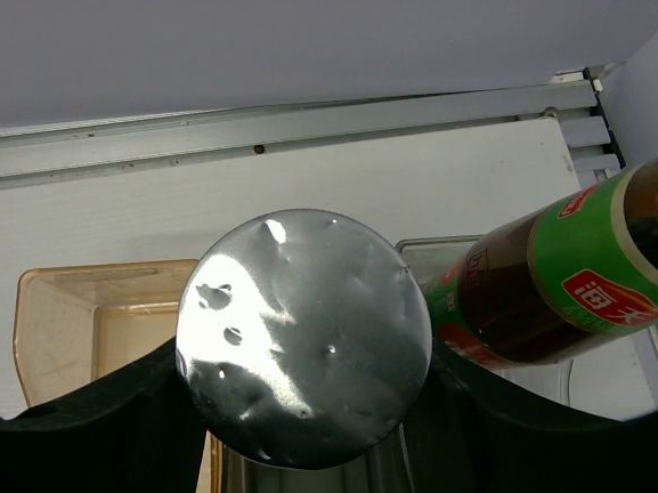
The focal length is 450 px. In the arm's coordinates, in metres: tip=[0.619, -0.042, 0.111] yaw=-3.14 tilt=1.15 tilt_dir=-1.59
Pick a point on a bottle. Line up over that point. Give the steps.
Bottle: at (570, 279)
Going straight down, the gripper lands at: (304, 329)
Gap right in the image ≈ 0.067 m
Gap up in the image ≈ 0.006 m
Image right, in the arm's axes = (cos(yaw), sin(yaw)) = (cos(-3.14), sin(-3.14)) = (-1.000, -0.002)
Image up, in the arm's axes = (-sin(yaw), cos(yaw)) = (0.002, -1.000)
Move = gap right × image right + gap up × image up = 0.067 × (-1.000, -0.002) + 0.006 × (0.002, -1.000) = (-0.067, -0.006) m
Target = tip + move = (0.619, -0.042) + (-0.067, -0.006) = (0.552, -0.048) m
Length of the move = √((-0.067)² + (-0.006)²) = 0.067 m
Already lined up (within 0.02 m)? 0.067 ≥ 0.02, so no
